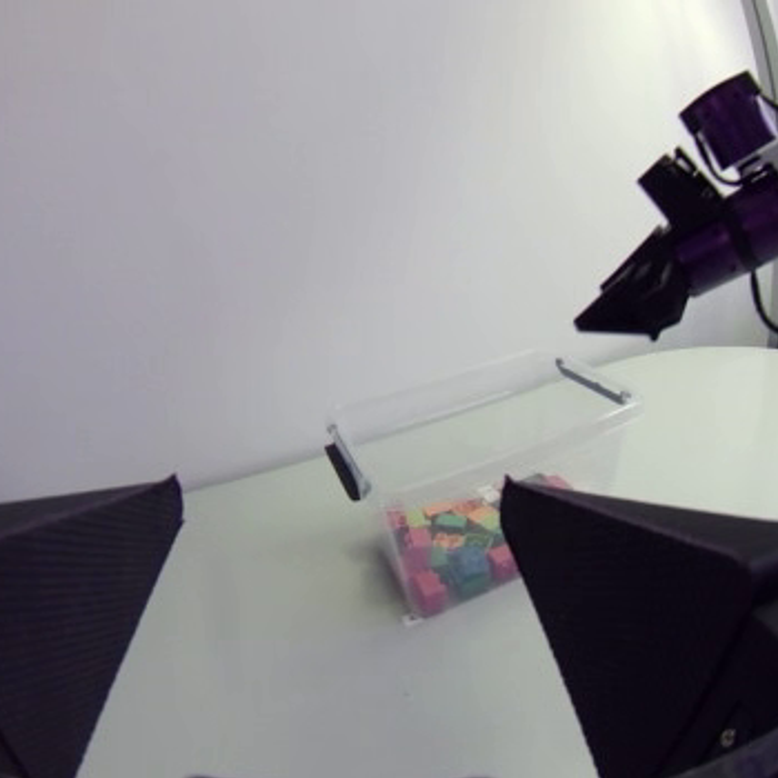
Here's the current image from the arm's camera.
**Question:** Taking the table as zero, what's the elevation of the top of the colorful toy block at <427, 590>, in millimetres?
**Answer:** 55

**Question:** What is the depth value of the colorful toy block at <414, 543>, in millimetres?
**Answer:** 406

